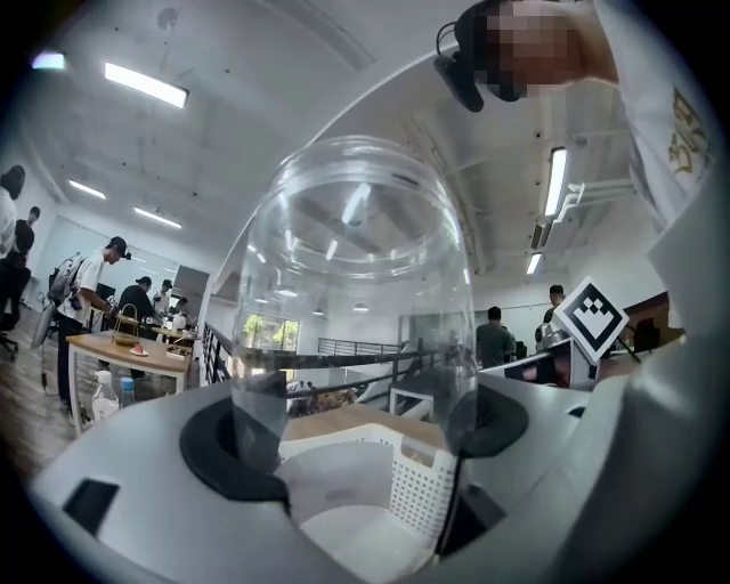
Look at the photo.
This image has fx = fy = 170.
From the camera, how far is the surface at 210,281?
3.86 metres
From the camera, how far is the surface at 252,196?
2.88 metres
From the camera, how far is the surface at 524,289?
3.92 metres
